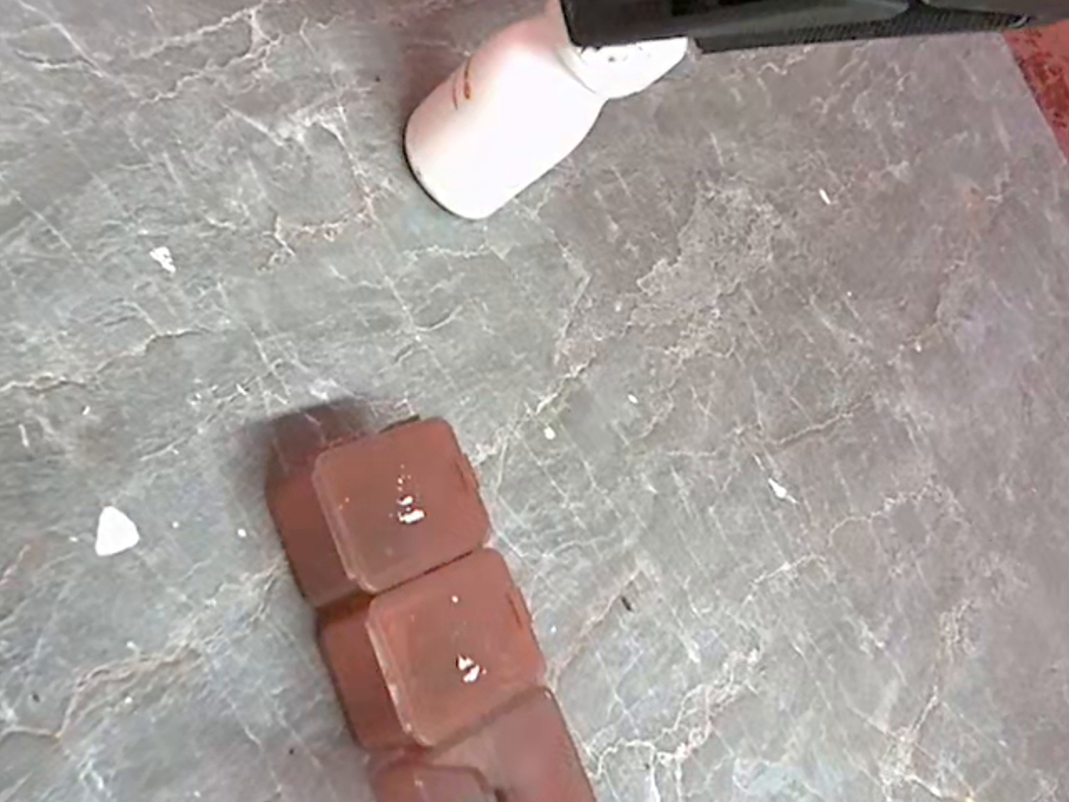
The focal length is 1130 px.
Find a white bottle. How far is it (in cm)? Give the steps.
Position in the image: (500, 122)
Edges: (491, 38), (578, 142)
Size in pixels = √((578 - 491)² + (142 - 38)²) = 136 px
Physical size ≈ 3.2 cm
Distance = focal length · physical size / size in pixels = 1130 · 3.2 / 136 = 26.6 cm
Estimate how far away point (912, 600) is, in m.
0.369
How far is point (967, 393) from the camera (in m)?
0.446
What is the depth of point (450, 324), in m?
0.295
